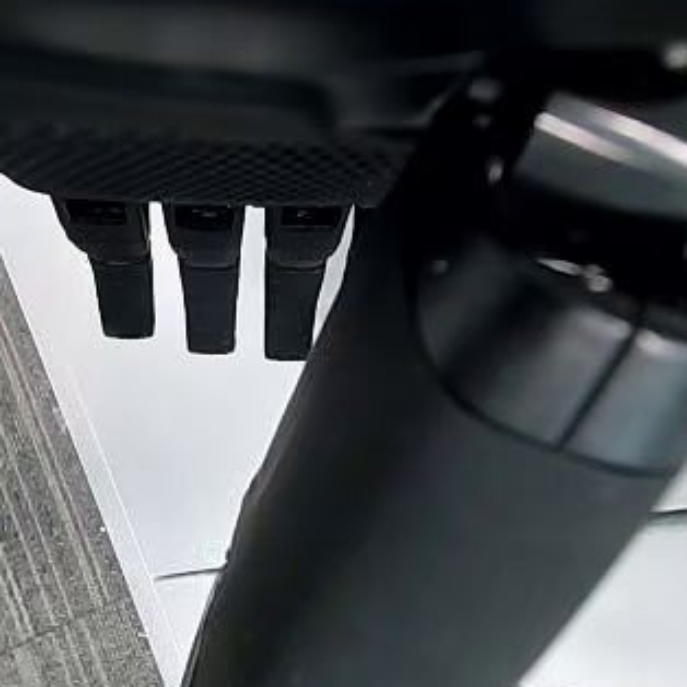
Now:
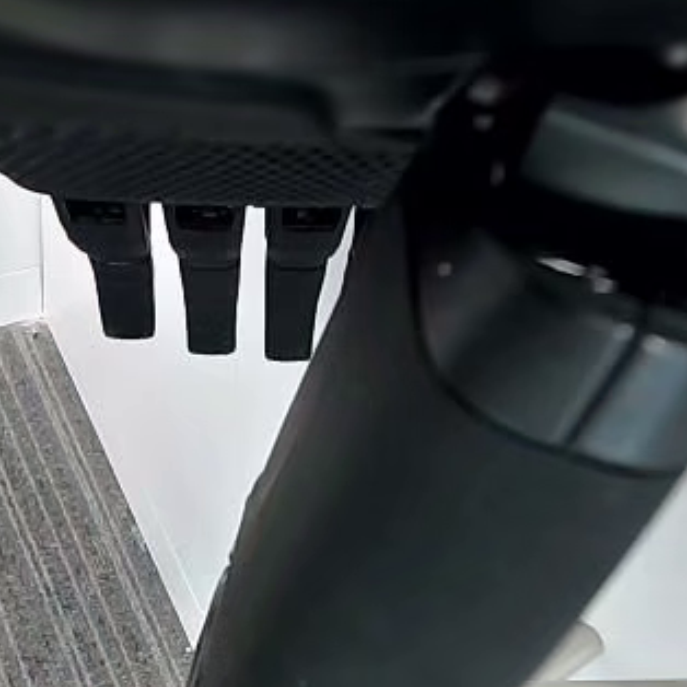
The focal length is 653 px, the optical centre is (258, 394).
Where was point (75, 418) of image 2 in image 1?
[2, 296]
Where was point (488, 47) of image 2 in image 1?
on the gripper
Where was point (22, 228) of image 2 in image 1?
out of view
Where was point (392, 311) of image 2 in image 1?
on the gripper
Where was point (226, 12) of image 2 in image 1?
on the gripper
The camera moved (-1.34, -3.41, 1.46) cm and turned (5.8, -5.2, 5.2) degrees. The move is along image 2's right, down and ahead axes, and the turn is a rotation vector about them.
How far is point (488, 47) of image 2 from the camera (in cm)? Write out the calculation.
Same point in image 1: it moves with the camera, so can't triangulate
Depth by eye ≈ 4.6 cm
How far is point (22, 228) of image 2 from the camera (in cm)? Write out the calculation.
Same point in image 1: out of view, so can't triangulate
Depth by eye ≈ 53.6 cm
